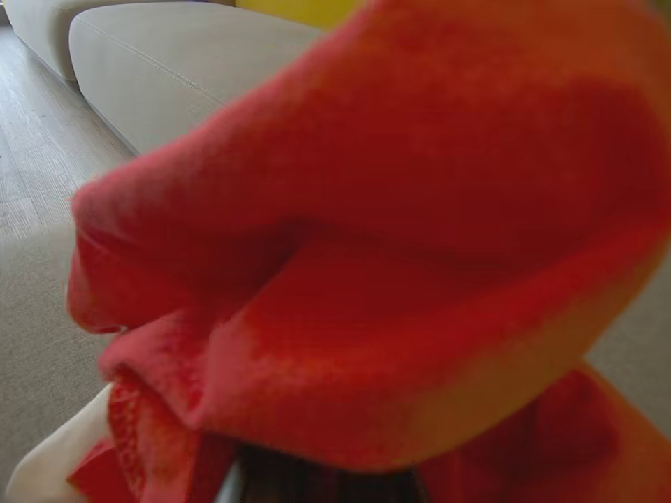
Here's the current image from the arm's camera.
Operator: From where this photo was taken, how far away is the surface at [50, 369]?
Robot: 5.6 in
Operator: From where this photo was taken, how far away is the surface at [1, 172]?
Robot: 33.1 in
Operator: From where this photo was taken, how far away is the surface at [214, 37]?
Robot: 24.9 in
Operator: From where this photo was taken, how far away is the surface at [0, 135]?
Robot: 38.6 in
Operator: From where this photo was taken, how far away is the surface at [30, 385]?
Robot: 5.3 in
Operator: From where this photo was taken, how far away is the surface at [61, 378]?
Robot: 5.4 in
